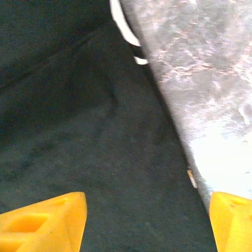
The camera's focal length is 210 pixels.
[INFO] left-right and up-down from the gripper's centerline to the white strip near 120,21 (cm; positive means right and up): (-1.5, 7.4)
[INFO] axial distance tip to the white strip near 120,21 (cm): 5.8
